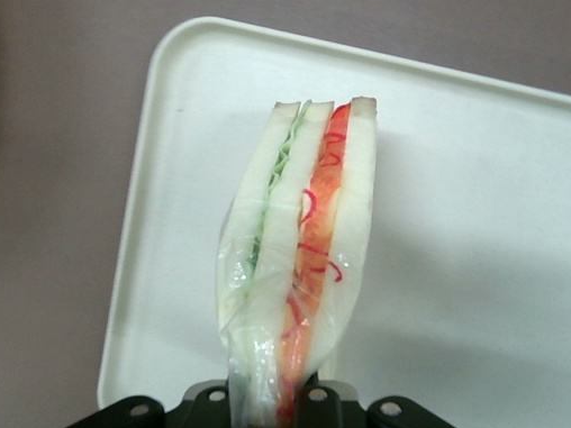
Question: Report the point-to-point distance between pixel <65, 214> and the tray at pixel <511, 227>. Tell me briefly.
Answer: About 26.7cm, straight-line.

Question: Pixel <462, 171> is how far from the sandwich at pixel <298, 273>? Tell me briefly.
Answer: ~13.1cm

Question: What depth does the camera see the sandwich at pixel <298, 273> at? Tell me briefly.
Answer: Roughly 14.2cm.

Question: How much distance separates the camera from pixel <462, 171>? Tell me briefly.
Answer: 22.7cm, roughly.

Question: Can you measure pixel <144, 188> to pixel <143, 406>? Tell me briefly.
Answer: About 17.4cm.

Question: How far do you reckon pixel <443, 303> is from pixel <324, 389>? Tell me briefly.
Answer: About 14.2cm apart.

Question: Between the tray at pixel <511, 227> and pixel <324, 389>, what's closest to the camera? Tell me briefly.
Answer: Pixel <324, 389> is in front.

